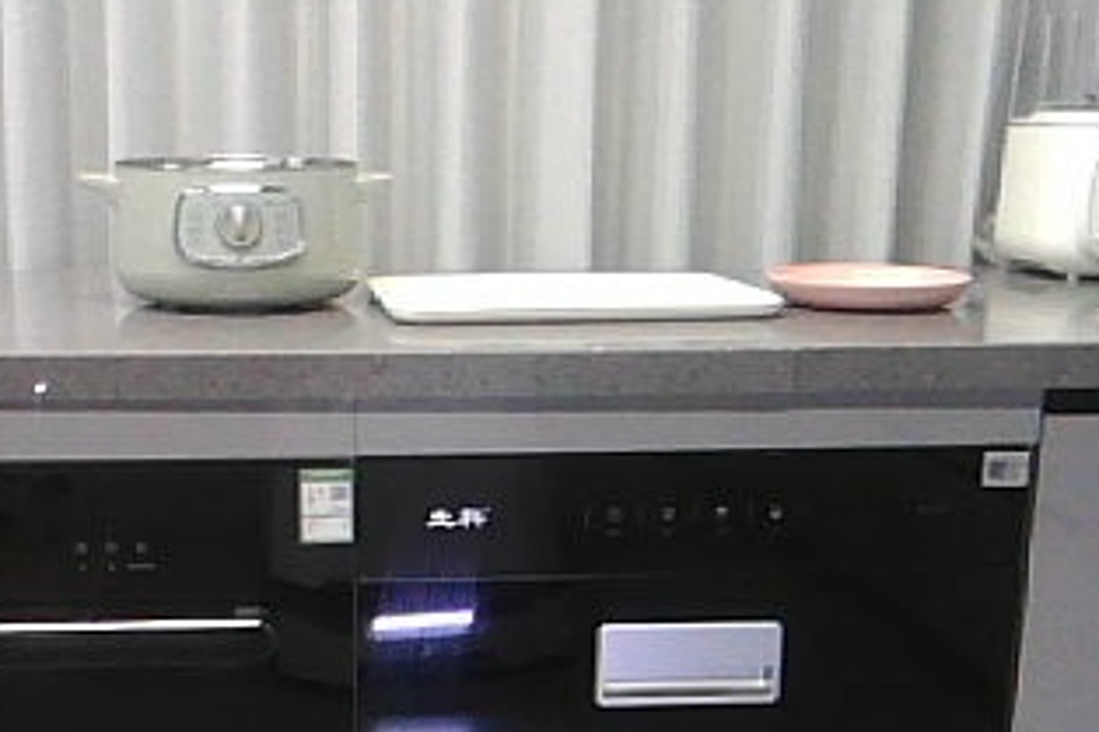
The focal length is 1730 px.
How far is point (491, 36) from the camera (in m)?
1.986
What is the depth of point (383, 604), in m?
1.475
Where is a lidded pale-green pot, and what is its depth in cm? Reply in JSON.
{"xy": [236, 229], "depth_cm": 157.1}
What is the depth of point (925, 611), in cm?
152.0
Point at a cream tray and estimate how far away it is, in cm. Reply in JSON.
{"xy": [575, 295], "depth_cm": 169.3}
